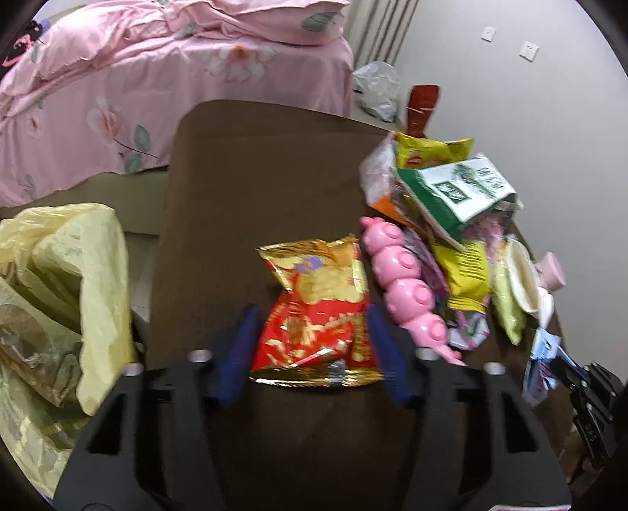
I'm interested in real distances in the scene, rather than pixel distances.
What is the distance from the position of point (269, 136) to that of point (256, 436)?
25.3cm

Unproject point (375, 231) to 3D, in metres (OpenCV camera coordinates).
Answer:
(0.046, -0.014, 0.167)

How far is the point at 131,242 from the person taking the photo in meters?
0.631

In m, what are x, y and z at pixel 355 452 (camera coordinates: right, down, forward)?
(0.025, 0.112, 0.098)

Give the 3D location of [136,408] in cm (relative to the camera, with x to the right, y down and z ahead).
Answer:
(-5.1, 4.6, 4.5)

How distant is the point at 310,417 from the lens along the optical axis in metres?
0.105

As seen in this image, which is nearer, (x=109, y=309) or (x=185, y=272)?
(x=109, y=309)

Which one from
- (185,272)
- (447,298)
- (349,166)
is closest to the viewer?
(185,272)

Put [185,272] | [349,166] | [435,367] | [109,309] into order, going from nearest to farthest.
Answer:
[435,367]
[109,309]
[185,272]
[349,166]

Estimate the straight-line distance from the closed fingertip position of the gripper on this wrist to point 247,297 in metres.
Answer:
0.037

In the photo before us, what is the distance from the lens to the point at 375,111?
4.894 ft

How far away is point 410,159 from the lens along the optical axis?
19.2 centimetres

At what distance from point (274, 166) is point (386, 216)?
0.107 m

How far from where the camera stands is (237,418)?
0.095 m

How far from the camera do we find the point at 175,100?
0.313 meters

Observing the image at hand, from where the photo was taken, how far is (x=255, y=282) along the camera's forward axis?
0.459ft

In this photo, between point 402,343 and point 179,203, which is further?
point 179,203

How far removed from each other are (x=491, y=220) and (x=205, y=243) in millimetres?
278

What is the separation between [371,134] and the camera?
0.303m

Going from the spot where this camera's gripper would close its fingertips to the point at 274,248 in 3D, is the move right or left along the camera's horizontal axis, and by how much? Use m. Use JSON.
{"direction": "left", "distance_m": 0.019}

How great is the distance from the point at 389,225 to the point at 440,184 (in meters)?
0.058

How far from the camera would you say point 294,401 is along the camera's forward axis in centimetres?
10.8

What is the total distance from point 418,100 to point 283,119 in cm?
16.1

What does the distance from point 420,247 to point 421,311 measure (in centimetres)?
6.2

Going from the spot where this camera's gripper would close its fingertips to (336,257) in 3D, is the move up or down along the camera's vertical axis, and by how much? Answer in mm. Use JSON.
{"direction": "up", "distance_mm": 31}

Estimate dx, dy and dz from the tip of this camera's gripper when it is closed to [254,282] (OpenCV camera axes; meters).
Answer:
(-0.033, -0.016, 0.009)

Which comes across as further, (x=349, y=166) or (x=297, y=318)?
(x=349, y=166)
